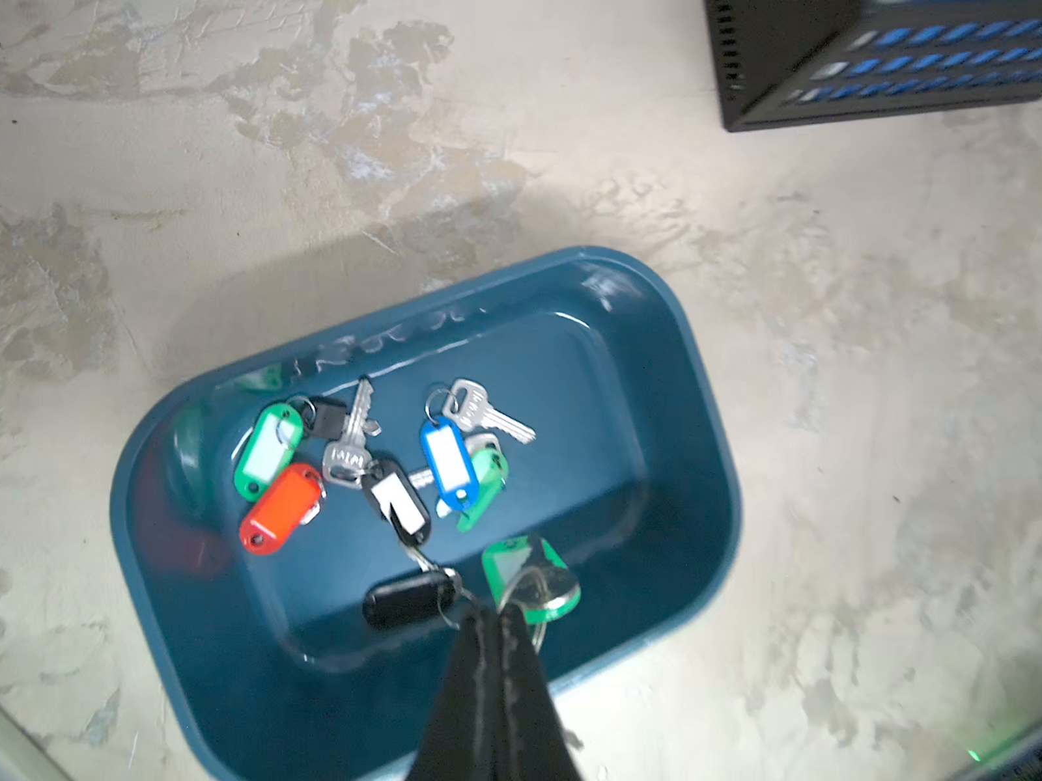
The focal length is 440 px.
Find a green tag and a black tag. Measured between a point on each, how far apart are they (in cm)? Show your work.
Green tag: pixel (280, 424), depth: about 21.7 cm
Black tag: pixel (393, 497), depth: about 22.7 cm
Offset across the image: about 6.5 cm
Depth offset = 22.7 - 21.7 = 1.0 cm
Total distance = sqrt(offset across the image^2 + depth offset^2) = sqrt(6.5^2 + 1.0^2) = 6.6 cm
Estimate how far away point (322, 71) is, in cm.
22.9
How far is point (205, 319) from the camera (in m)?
0.22
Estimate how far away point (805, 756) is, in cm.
27.4
